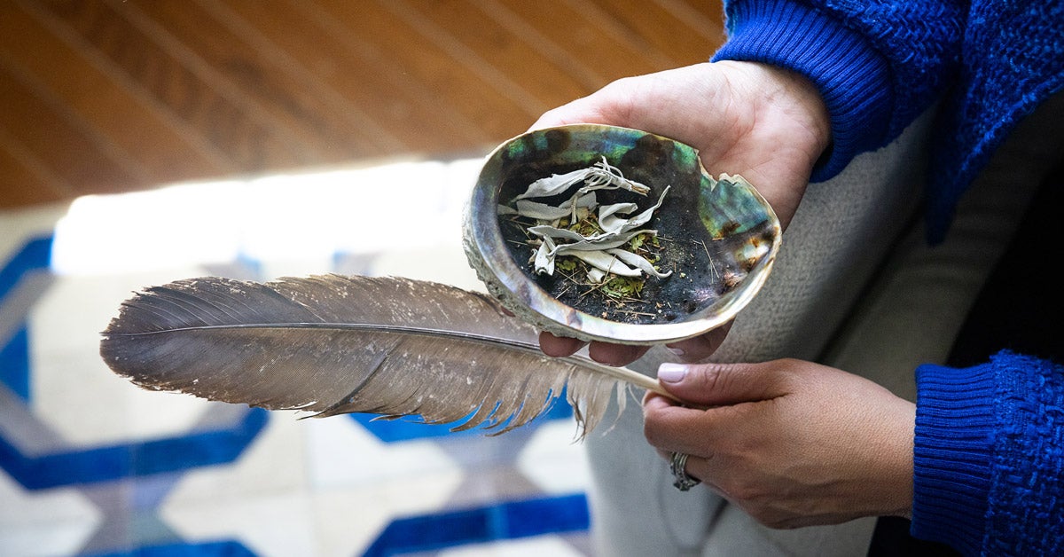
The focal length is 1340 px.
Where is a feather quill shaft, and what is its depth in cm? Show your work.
Position in the image: (351, 351)
Edge pixels: (108, 326), (658, 386)
Span in the image = √((658 − 108)² + (386 − 326)²) = 553 px
Real span ≈ 25.9 cm
Depth = focal length × real span / span in the image = 1340 × 25.9 / 553 = 62.8 cm
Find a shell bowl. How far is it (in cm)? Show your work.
Position in the image: (684, 224)
Edge pixels: (465, 214), (773, 259)
Span in the image = √((773 − 465)² + (259 − 214)²) = 311 px
Real span ≈ 13.9 cm
Depth = focal length × real span / span in the image = 1340 × 13.9 / 311 = 59.9 cm
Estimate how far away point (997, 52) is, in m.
0.629
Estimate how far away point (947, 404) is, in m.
0.602
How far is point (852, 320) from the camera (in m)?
0.753
